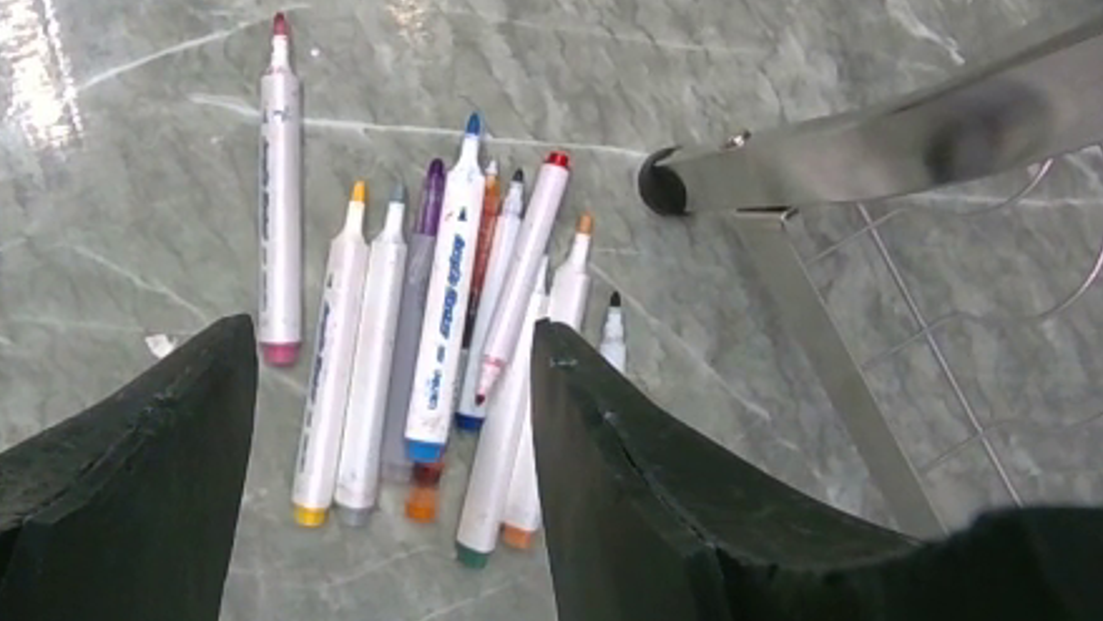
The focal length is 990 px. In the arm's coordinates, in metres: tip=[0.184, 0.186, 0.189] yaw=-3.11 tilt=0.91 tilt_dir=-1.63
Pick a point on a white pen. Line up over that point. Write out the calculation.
White pen: at (345, 262)
Where the gripper would land: (355, 292)
Offset right in the image ≈ -0.004 m
Offset up in the image ≈ 0.009 m
Image right, in the arm's axes = (cos(yaw), sin(yaw)) = (cos(-3.11), sin(-3.11)) = (-1.000, -0.032)
Image up, in the arm's axes = (-sin(yaw), cos(yaw)) = (0.032, -1.000)
Move = offset right × image right + offset up × image up = -0.004 × (-1.000, -0.032) + 0.009 × (0.032, -1.000) = (0.004, -0.009) m
New position = tip + move = (0.184, 0.186) + (0.004, -0.009) = (0.188, 0.177) m
Distance to move = √(0.004² + (-0.009)²) = 0.010 m
Lined up before moving (within 0.02 m)? 0.010 < 0.02, so yes
